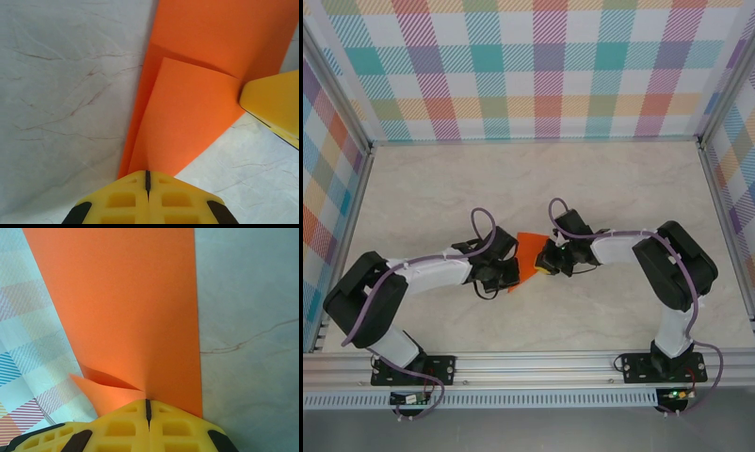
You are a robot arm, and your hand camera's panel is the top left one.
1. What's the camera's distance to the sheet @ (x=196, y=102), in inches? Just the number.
3.9
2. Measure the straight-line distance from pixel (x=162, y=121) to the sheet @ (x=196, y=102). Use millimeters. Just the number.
22
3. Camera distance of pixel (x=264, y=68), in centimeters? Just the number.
11.4
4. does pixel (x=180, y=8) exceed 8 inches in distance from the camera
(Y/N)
N
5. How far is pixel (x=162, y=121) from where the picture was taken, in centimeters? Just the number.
9.4
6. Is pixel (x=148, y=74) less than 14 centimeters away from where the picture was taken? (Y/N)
Y
